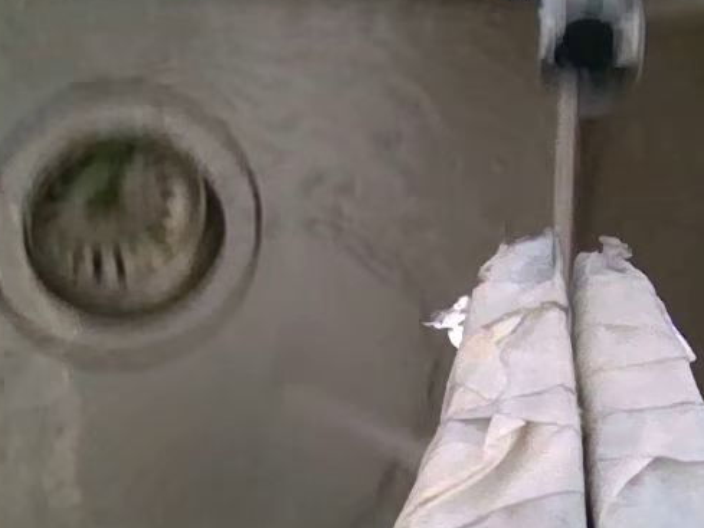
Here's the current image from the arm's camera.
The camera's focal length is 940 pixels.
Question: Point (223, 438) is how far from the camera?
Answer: Around 0.46 meters

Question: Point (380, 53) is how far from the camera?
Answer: Around 0.47 meters

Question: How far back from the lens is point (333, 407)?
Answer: Around 0.48 meters

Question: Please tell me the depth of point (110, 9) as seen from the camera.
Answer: Around 0.41 meters

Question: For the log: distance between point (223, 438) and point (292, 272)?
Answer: Around 0.09 meters

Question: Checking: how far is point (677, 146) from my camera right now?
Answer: Around 0.45 meters

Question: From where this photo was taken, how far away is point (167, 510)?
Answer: Around 0.45 meters

